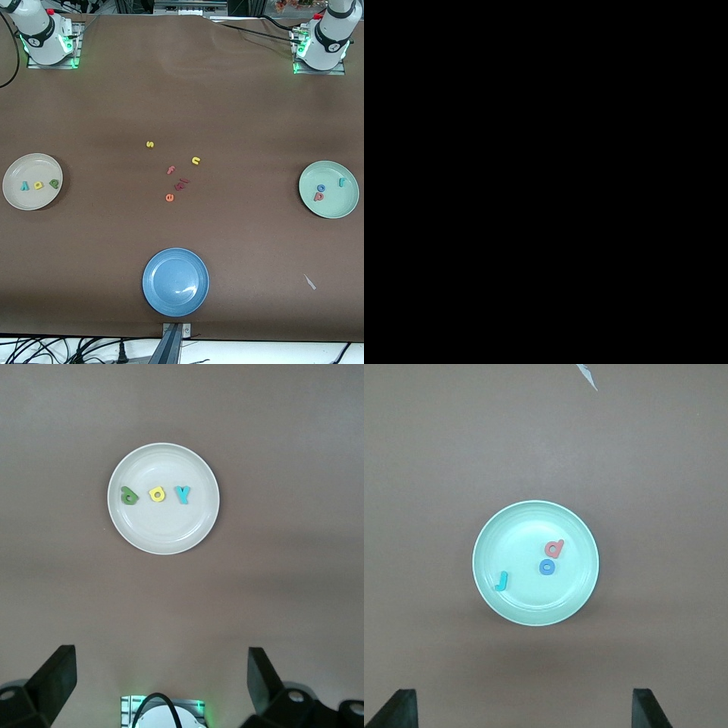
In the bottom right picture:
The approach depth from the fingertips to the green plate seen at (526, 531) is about 427 millimetres.
